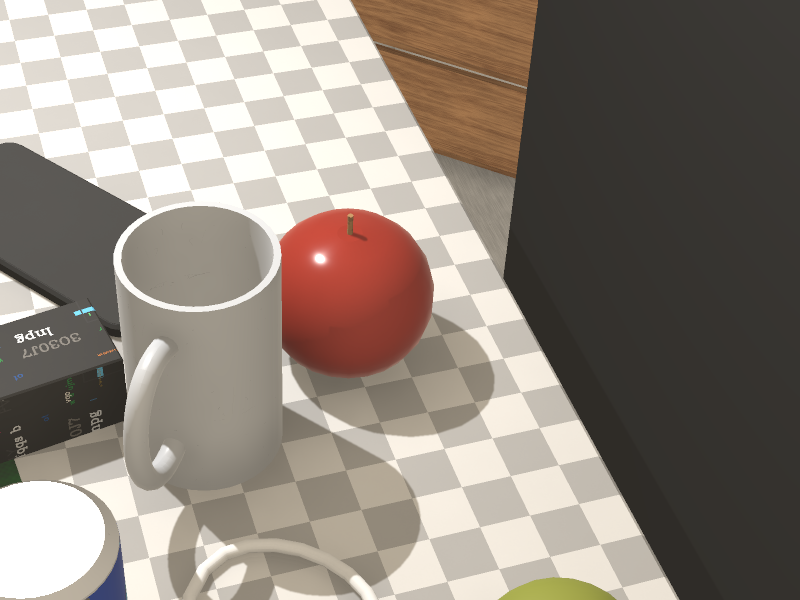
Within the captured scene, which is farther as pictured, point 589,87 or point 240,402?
point 589,87

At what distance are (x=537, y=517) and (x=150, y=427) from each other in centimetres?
16.8

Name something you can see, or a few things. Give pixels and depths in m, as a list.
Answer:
- phone (60,232): 0.766 m

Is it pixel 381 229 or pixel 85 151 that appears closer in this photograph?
pixel 381 229

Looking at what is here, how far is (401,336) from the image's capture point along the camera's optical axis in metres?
0.680

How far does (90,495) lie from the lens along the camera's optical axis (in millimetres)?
489

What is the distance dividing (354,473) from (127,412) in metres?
0.124

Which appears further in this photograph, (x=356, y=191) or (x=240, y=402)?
(x=356, y=191)

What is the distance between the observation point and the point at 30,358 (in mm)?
660

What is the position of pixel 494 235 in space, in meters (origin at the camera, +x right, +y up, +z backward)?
(0.115, 0.078, -1.880)

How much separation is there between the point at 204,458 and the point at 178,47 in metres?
0.335

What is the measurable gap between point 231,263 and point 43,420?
0.346ft

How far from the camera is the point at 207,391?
0.621 metres

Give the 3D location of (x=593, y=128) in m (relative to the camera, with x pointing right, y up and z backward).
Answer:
(0.135, 0.120, -1.080)

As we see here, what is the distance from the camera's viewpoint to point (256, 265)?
2.119 ft

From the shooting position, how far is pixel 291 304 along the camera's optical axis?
673 millimetres

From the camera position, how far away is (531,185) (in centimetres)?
121.7

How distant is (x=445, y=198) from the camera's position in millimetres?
813
